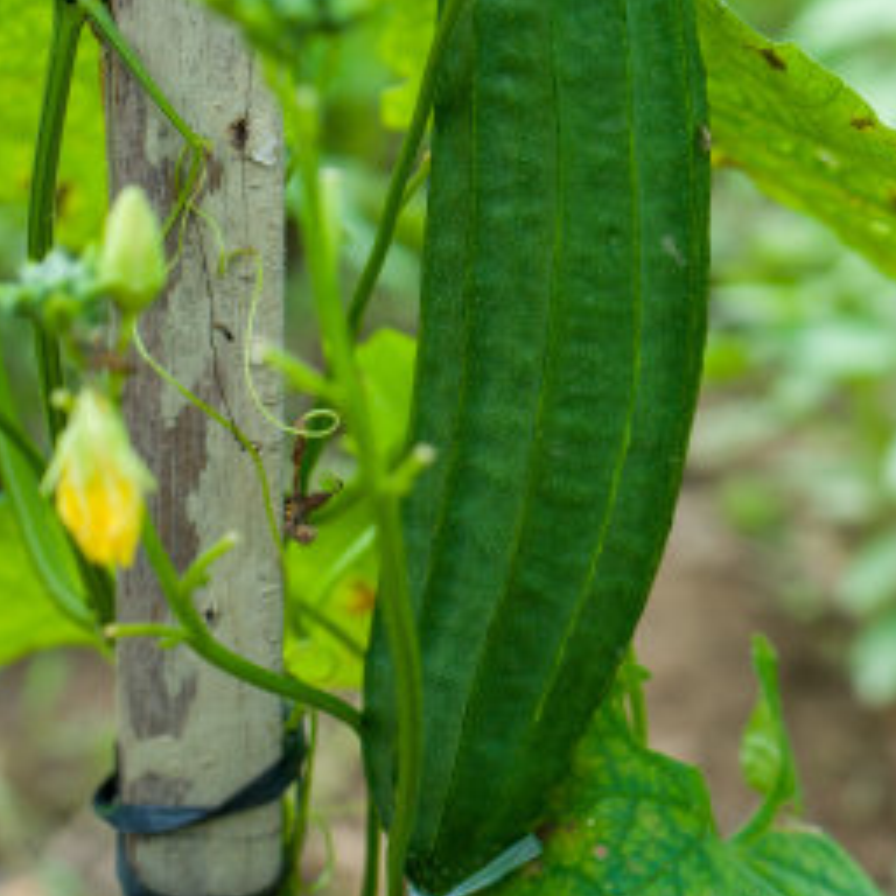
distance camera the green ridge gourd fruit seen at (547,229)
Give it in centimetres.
Roughly 63.4 cm from the viewpoint.

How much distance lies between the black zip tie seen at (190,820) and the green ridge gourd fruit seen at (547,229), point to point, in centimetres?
The distance is about 16.5 cm.

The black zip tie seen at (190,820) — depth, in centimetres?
Estimated at 68.7 cm.

